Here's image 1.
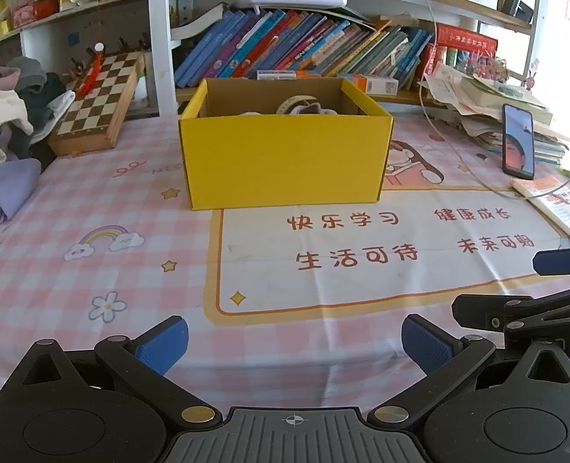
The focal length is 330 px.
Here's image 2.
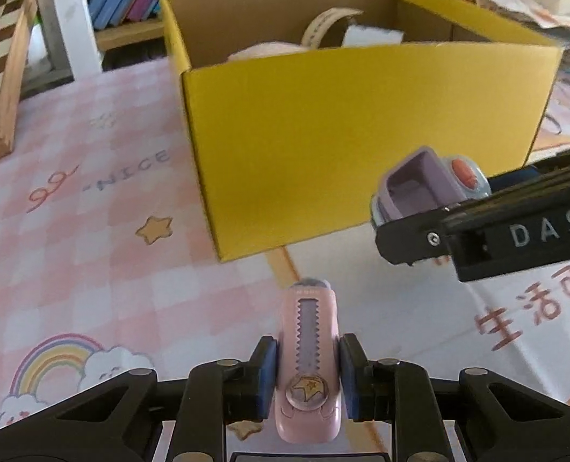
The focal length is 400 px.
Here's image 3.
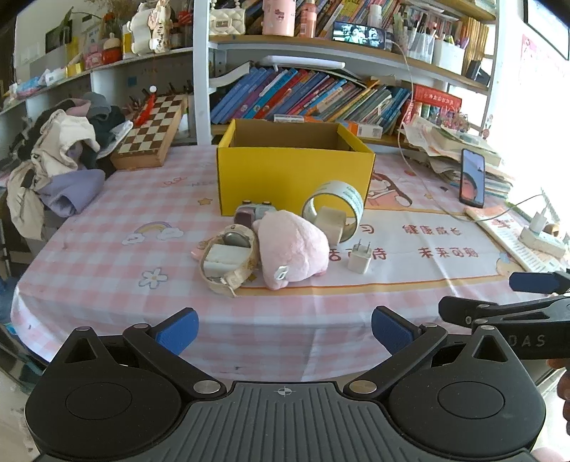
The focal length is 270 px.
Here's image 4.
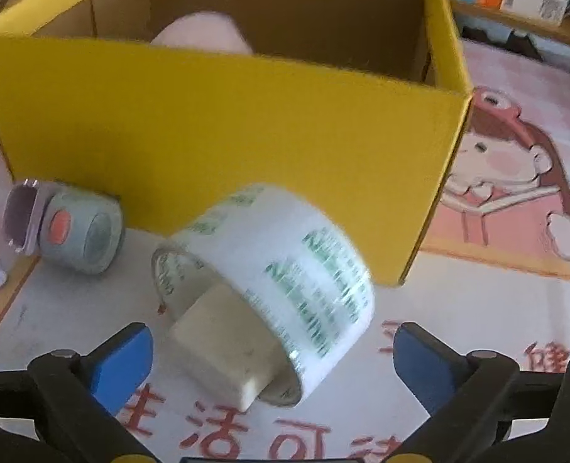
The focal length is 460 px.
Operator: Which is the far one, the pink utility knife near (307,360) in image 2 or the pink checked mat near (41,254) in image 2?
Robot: The pink checked mat
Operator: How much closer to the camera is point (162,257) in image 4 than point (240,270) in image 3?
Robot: 11.3 centimeters
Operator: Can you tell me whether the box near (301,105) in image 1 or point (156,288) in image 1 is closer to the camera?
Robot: Point (156,288) in image 1
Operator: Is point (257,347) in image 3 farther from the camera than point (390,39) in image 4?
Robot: No
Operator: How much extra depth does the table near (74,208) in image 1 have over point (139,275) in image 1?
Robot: Around 9.1 centimeters
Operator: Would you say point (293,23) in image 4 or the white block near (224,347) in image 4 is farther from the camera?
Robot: Point (293,23) in image 4
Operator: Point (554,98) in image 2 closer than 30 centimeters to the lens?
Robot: No
